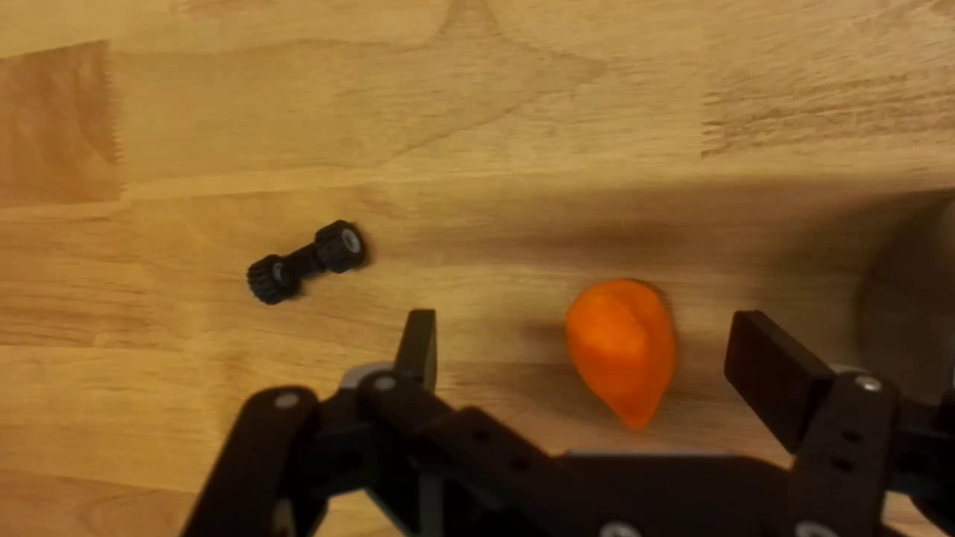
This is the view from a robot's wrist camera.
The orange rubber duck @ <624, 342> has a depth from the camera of 18.0 centimeters.
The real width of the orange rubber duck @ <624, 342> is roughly 3.8 centimeters.
